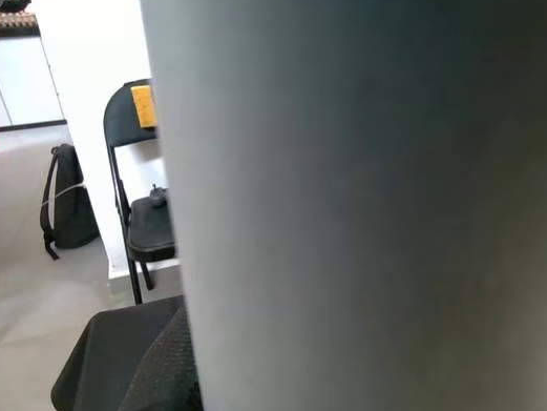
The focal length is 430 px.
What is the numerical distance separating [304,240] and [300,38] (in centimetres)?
2.3

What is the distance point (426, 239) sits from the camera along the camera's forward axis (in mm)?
48

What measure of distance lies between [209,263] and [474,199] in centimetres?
3.5

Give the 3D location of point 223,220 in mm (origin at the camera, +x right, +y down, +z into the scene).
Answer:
(-6, 2, 54)

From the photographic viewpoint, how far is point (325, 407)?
0.059 meters

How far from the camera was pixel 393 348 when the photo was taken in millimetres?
54

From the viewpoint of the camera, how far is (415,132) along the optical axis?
0.044 metres

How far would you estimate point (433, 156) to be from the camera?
4.5cm

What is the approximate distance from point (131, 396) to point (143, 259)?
1.033m

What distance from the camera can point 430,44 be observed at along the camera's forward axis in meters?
0.042

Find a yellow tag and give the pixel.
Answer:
(143, 105)

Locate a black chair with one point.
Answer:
[151, 230]

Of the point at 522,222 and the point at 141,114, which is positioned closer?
the point at 522,222

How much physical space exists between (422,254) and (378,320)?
0.010 meters

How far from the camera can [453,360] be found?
5.4 cm

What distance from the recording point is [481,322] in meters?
0.052

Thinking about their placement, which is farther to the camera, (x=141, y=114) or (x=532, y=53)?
(x=141, y=114)

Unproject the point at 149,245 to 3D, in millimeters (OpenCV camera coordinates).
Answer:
(-305, 100, 1054)
